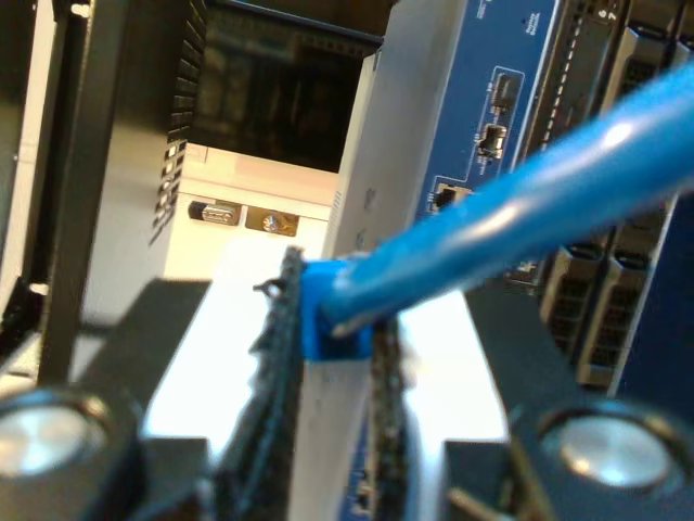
What depth does the camera see point (171, 38) at (m)? Digits only.
0.44
How far is it from point (252, 207) over to point (216, 150) (m)? Digits only.
0.25
does point (666, 237) sit closer to the lens than point (238, 159) does
True or false?
True
Give the depth of point (210, 198) relative to the camera. Report lengths in m. Digits only.
2.52
please estimate depth for point (184, 205)
Report lengths in m. Digits only.
2.51
Tell me how far it is between point (171, 38) and point (184, 205). Report lengths in m. Digits only.
2.14
How far does point (252, 207) lie from the point of view of this shot (m)? Digits only.
2.55
how far away is point (216, 150) from the camera in this shot
Report lengths in m. Digits only.
2.49
